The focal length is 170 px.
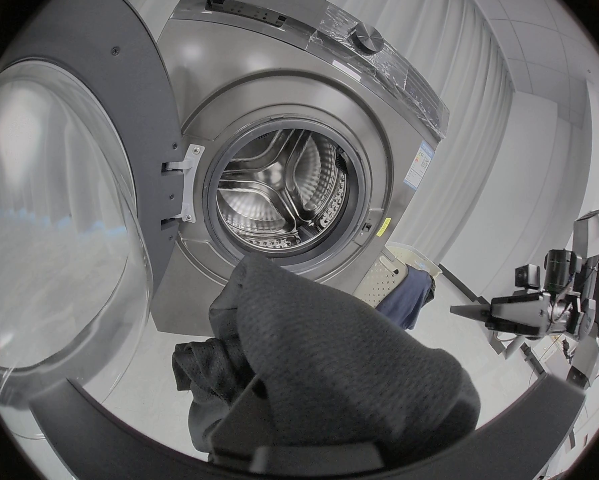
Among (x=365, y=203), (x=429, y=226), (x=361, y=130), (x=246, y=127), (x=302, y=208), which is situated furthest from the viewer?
(x=429, y=226)

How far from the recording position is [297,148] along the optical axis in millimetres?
526

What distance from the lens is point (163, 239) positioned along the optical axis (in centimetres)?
21.3

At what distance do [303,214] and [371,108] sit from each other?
1.534ft

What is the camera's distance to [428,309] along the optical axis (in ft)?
3.44

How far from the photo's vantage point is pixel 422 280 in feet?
1.90

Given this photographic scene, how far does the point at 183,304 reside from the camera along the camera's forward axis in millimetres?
364

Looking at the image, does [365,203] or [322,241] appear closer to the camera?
[365,203]

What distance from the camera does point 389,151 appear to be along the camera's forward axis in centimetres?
30.7

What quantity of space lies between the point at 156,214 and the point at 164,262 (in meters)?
0.08

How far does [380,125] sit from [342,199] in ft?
0.63

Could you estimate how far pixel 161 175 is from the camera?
6.77 inches

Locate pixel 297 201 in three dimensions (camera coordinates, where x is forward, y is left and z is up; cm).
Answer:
(63.7, 0.9, 14.3)

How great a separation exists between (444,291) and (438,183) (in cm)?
111.0

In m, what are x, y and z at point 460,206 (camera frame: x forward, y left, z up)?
(1.454, -1.765, 0.371)

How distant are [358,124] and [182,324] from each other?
2.064 feet

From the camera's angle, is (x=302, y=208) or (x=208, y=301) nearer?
(x=208, y=301)

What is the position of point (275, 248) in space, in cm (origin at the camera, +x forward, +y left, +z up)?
(45.3, 6.2, -2.3)

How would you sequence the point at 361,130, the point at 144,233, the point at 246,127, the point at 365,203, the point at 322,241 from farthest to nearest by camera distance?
the point at 322,241, the point at 365,203, the point at 361,130, the point at 246,127, the point at 144,233

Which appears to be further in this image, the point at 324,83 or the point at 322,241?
the point at 322,241

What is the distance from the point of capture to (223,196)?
1.798ft

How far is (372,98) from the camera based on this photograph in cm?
23.5

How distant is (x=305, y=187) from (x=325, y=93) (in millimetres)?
404
